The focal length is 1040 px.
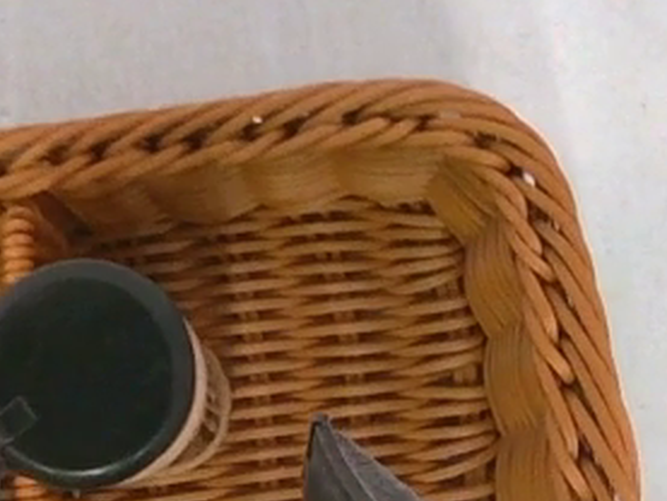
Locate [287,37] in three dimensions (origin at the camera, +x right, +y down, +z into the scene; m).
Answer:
(-0.015, -0.061, 0.306)

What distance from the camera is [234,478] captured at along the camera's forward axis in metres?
0.275

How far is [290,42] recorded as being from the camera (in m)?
0.306

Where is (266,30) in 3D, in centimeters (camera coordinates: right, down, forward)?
(-2.1, -6.3, 30.6)

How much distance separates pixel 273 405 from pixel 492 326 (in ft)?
0.199

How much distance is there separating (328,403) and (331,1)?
115mm

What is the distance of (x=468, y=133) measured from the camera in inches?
9.35

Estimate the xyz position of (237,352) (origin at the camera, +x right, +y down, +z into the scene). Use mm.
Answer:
(-27, 28, 281)

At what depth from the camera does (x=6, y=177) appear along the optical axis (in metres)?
0.236

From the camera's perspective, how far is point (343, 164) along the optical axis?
0.253m

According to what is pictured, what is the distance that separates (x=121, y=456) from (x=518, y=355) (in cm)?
10.4

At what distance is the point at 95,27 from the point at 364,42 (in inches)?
3.11

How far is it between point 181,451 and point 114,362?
0.033m

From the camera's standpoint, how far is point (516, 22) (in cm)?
30.7

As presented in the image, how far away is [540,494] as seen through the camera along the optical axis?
0.239 metres

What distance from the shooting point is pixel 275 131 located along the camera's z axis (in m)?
0.239

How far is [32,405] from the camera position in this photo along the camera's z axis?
0.175 m

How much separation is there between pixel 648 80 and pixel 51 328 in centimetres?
19.2
